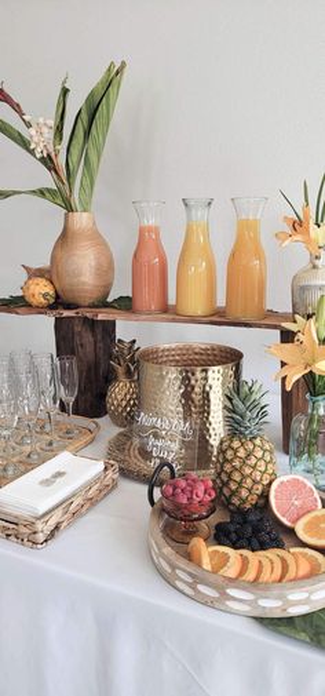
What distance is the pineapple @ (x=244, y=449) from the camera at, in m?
About 1.53 meters.
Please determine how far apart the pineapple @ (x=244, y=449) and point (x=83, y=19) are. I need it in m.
Estimated: 1.46 meters.
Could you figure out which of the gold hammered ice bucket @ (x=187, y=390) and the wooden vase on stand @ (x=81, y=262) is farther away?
The wooden vase on stand, by depth.
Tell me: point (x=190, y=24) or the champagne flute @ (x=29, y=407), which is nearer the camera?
The champagne flute @ (x=29, y=407), I think.
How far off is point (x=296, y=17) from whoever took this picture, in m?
2.02 meters, roughly.
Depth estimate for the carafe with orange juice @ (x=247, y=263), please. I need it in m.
1.82 meters or so.
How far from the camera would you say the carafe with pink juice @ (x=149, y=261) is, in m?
Depth: 1.92 meters.
